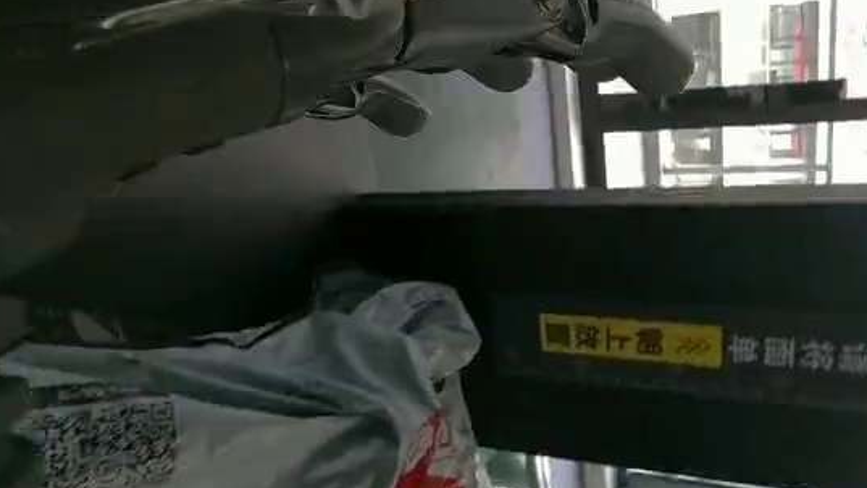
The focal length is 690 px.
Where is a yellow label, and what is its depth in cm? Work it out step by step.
Location: (583, 336)
Edges: (540, 333), (722, 347)
Size in pixels = sqrt((722 - 540)^2 + (347 - 333)^2) = 183 px
Physical size: about 9.3 cm
Depth = focal length * physical size / size in pixels = 690 * 9.3 / 183 = 35.1 cm
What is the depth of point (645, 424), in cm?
36.1
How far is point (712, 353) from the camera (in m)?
0.334
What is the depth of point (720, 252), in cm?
32.1
